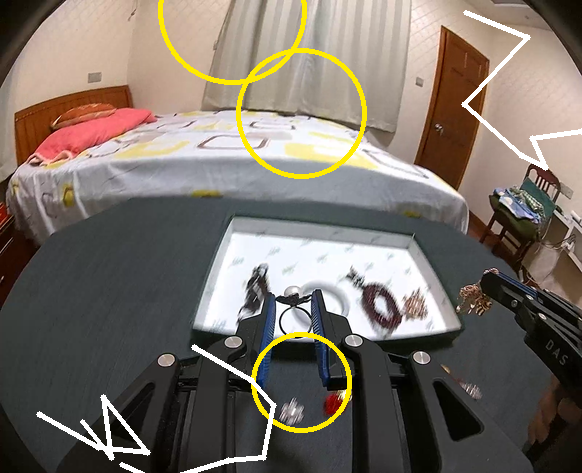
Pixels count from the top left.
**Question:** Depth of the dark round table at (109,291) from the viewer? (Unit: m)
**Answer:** 0.225 metres.

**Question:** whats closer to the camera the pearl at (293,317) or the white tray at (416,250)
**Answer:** The pearl.

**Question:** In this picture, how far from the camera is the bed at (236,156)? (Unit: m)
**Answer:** 0.507 metres.

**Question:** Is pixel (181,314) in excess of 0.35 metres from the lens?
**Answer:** No.

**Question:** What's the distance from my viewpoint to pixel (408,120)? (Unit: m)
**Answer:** 1.683 metres.

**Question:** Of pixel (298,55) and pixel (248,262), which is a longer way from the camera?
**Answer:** Pixel (298,55).

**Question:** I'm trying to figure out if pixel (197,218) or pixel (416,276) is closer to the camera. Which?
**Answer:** Pixel (416,276).

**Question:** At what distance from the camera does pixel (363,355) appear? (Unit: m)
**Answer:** 0.068 metres.

